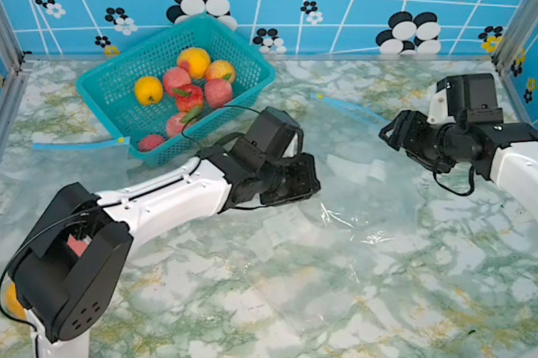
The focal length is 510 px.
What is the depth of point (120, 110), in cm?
112.6
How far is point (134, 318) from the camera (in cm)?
85.1
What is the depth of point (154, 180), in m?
0.581
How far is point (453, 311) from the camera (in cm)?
85.4
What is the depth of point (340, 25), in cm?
120.9
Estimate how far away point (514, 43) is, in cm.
119.5
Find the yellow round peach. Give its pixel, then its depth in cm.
(149, 89), 110.2 cm
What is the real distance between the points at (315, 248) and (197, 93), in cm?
39.9
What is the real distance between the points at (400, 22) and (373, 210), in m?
0.473
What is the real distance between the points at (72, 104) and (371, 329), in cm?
75.8
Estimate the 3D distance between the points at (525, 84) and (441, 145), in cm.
56.5
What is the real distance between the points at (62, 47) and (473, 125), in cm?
95.0
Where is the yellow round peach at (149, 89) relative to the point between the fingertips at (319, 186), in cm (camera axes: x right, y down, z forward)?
-32.6, -17.3, 22.6
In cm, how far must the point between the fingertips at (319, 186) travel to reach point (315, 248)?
12.7
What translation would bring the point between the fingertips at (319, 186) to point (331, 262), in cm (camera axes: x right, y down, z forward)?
2.7, 13.9, 2.9
